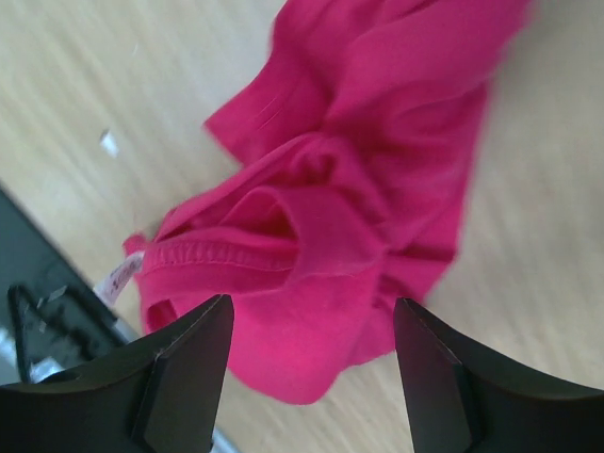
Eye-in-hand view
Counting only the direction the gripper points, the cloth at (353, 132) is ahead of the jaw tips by 10.2 centimetres.
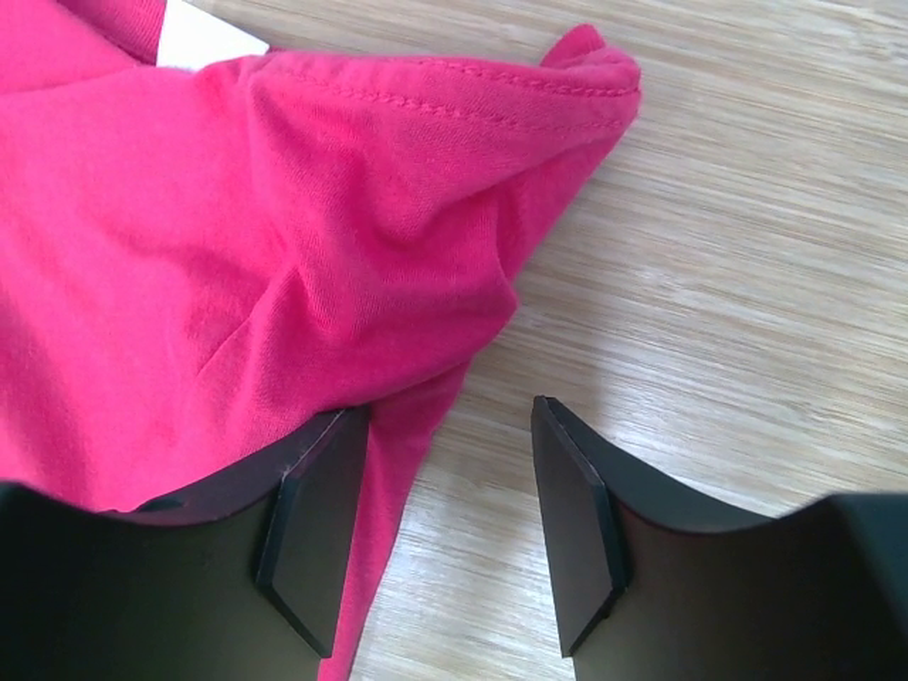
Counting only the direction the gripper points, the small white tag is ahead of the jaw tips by 7.1 centimetres.
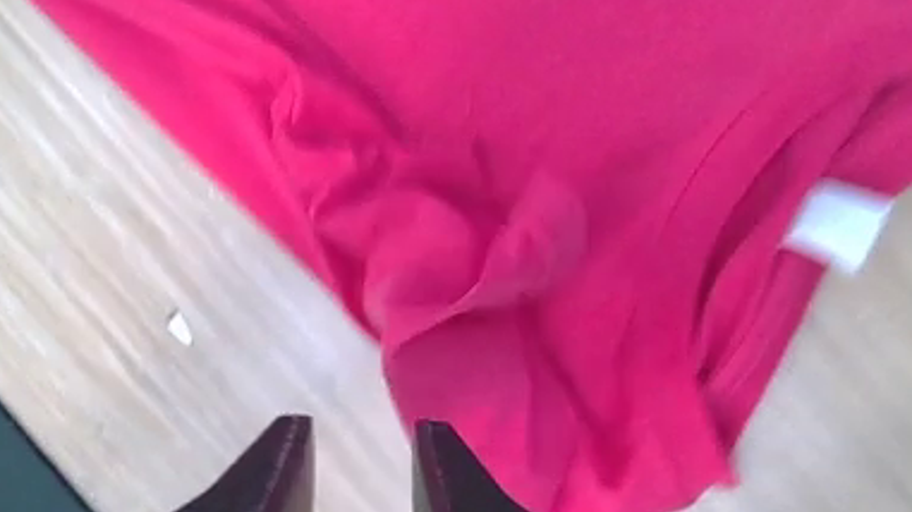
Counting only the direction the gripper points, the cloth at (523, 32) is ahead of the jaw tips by 23.5 centimetres.
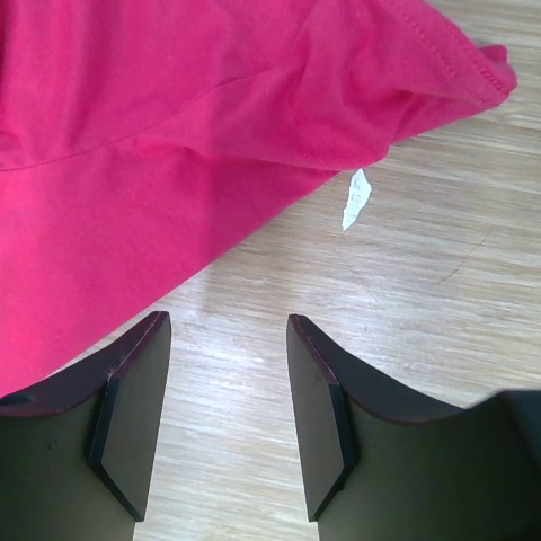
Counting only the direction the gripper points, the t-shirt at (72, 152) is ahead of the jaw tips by 9.9 centimetres.
